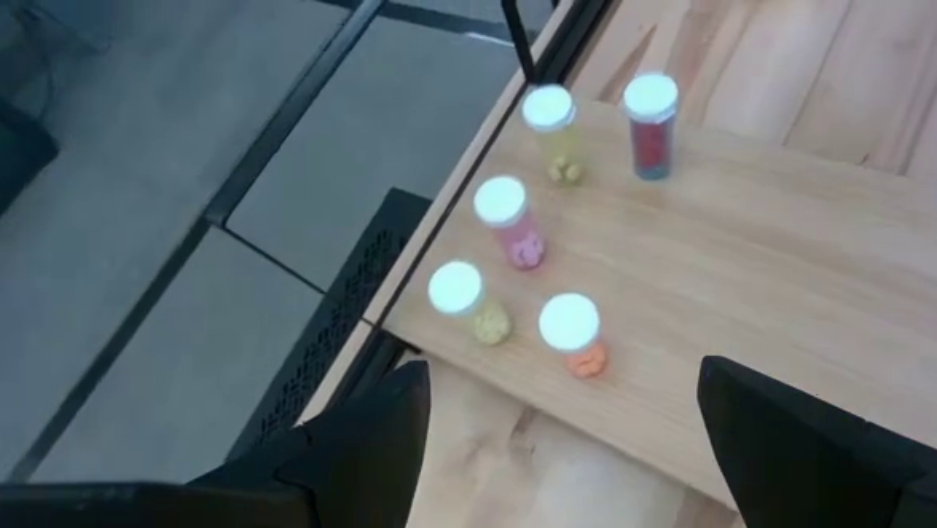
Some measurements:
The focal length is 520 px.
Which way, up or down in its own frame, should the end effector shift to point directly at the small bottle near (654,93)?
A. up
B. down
A. up

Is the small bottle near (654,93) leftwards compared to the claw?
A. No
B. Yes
A. No

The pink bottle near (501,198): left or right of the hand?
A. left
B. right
A. left

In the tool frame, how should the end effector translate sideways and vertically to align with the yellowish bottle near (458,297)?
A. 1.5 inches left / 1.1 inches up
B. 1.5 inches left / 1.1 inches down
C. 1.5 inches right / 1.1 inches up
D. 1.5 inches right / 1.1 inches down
B. 1.5 inches left / 1.1 inches down

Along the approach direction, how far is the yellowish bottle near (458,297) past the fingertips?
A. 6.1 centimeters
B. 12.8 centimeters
B. 12.8 centimeters

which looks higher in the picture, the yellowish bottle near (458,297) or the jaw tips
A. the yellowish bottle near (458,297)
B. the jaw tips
A. the yellowish bottle near (458,297)

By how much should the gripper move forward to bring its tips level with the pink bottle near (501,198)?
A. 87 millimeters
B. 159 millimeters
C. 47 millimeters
B. 159 millimeters

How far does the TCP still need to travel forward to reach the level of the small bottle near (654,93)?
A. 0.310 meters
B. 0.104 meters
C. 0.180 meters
C. 0.180 meters

